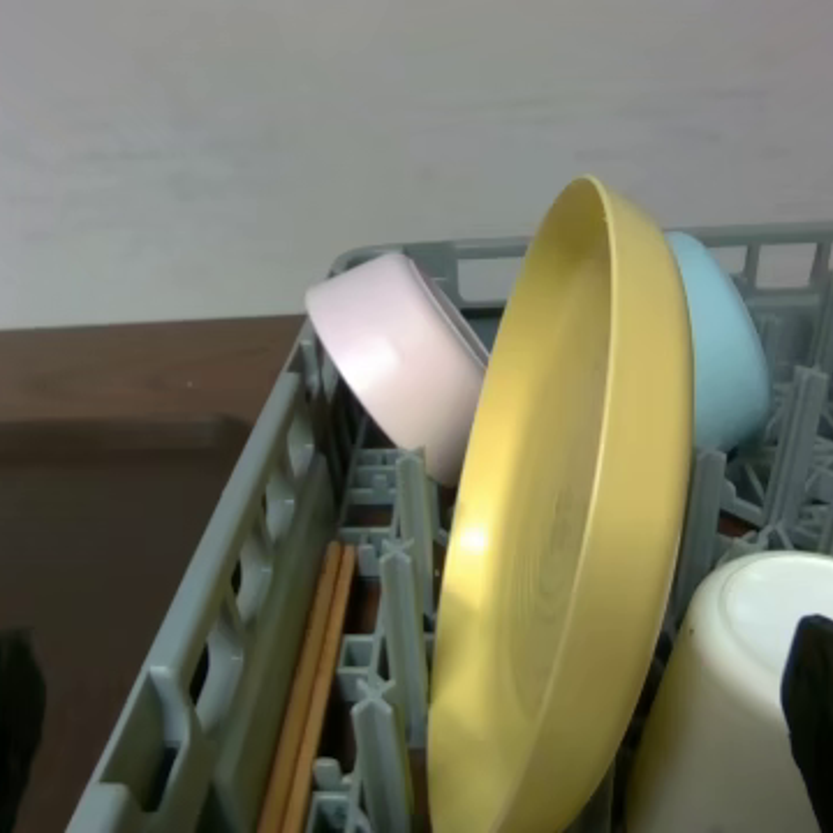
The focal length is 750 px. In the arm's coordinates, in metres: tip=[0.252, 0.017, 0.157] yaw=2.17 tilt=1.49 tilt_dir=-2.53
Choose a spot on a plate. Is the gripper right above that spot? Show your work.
Plate: at (598, 579)
Going straight down, the gripper lands: below the image
Offset right in the image: about 0.033 m
Offset up in the image: about 0.033 m
Image right, in the arm's axes = (cos(yaw), sin(yaw)) = (cos(2.17), sin(2.17)) = (-0.564, 0.826)
Image up, in the arm's axes = (-sin(yaw), cos(yaw)) = (-0.826, -0.564)
Move = offset right * image right + offset up * image up = 0.033 * (-0.564, 0.826) + 0.033 * (-0.826, -0.564) = (-0.046, 0.009) m
Goal = tip + move = (0.252, 0.017) + (-0.046, 0.009) = (0.206, 0.026) m
Distance to move = sqrt((-0.046)^2 + 0.009^2) = 0.047 m
Lined up (within 0.02 m)? 0.047 >= 0.02, so no
